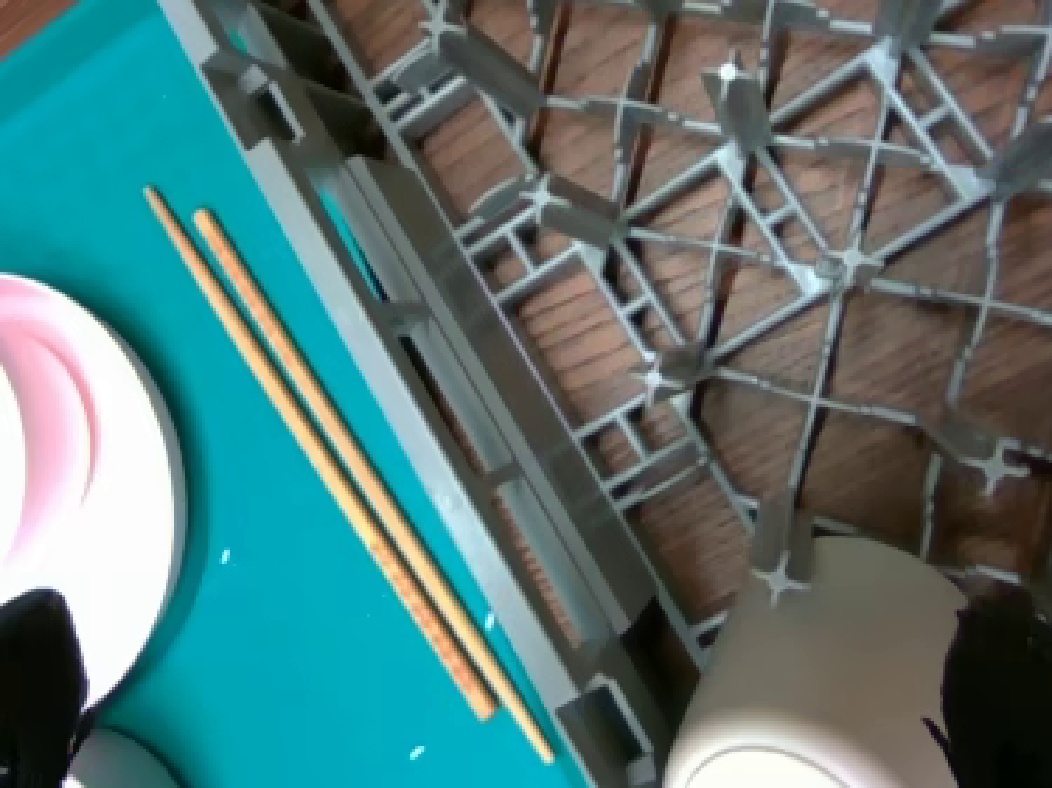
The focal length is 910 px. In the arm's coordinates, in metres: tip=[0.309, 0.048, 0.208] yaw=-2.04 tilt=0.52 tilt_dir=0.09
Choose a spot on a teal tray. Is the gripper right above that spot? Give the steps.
Teal tray: at (287, 694)
Going straight down, the gripper lands at: (697, 424)
Error right in the picture ≈ -0.155 m
Error up in the picture ≈ -0.111 m
Picture right, in the arm's axes = (cos(yaw), sin(yaw)) = (cos(-2.04), sin(-2.04)) = (-0.452, -0.892)
Picture up, in the arm's axes = (-sin(yaw), cos(yaw)) = (0.892, -0.452)
Move = error right · picture right + error up · picture up = -0.155 · (-0.452, -0.892) + (-0.111) · (0.892, -0.452) = (-0.029, 0.188) m
New position = tip + move = (0.309, 0.048) + (-0.029, 0.188) = (0.280, 0.236) m
Length of the move = √((-0.029)² + 0.188²) = 0.190 m
Lined up (within 0.02 m)? 0.190 ≥ 0.02, so no
